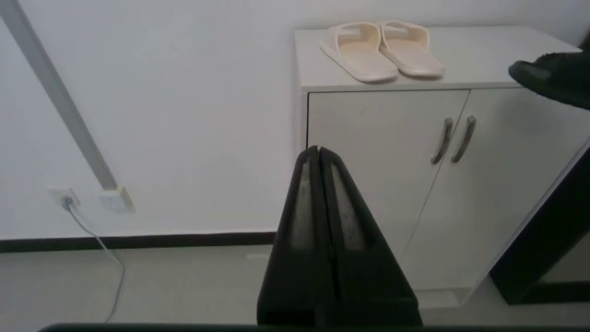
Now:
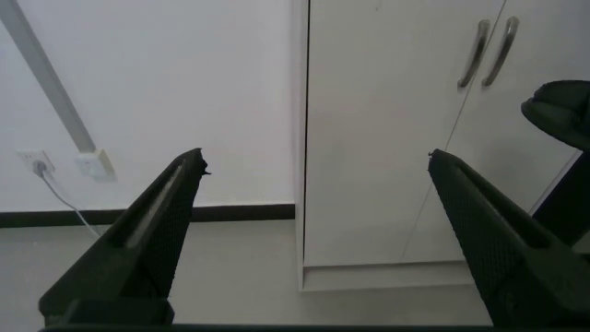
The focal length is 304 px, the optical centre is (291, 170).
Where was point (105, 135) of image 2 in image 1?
[126, 175]
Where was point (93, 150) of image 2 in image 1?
[115, 188]
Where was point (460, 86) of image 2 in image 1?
[433, 162]
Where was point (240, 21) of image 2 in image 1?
[248, 85]
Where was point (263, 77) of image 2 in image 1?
[267, 128]
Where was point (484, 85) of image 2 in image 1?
[452, 162]
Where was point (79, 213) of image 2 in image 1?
[99, 239]
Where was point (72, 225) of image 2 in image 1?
[90, 249]
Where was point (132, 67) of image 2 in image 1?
[152, 122]
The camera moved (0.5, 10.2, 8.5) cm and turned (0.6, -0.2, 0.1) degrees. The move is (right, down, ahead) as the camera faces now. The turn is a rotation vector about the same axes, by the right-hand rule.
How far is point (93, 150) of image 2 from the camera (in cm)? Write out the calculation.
In image 1: (115, 188)
Lens distortion: small
With the camera's turn undone = (115, 188) rotated by (-0.6, 0.2, -0.1) degrees = (116, 191)
Parallax in y = 191 - 150 = 41 px
Pixels from centre = 191 - 170 = 21 px
Depth = (focal length × move down - pixels from centre × move ahead) / parallax = (304 × 10.2 - 21 × 8.5) / 41 = (3100.8 - 178.5) / 41 = 2922.3 / 41 = 71.3 cm
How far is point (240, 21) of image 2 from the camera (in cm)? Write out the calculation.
In image 1: (248, 85)
Lens distortion: small
With the camera's turn undone = (248, 85) rotated by (-0.6, 0.2, -0.1) degrees = (249, 89)
Parallax in y = 89 - 21 = 68 px
Pixels from centre = 89 - 170 = -81 px
Depth = (focal length × move down - pixels from centre × move ahead) / parallax = (304 × 10.2 - (-81) × 8.5) / 68 = (3100.8 - (-688.5)) / 68 = 3789.3 / 68 = 55.7 cm
